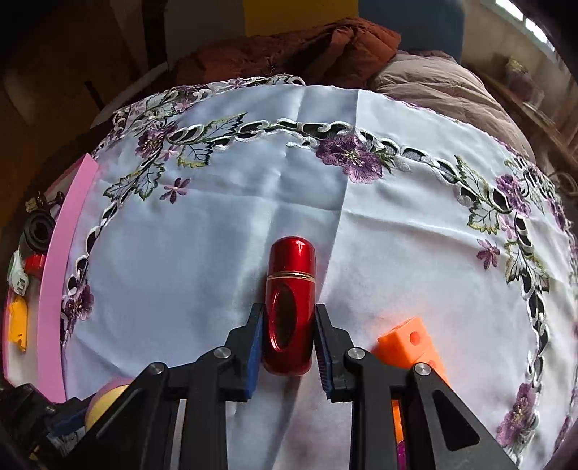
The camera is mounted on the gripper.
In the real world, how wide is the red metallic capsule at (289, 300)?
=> 0.025 m
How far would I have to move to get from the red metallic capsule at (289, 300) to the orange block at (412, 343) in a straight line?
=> 0.067 m
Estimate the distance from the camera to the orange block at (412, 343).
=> 0.093 m
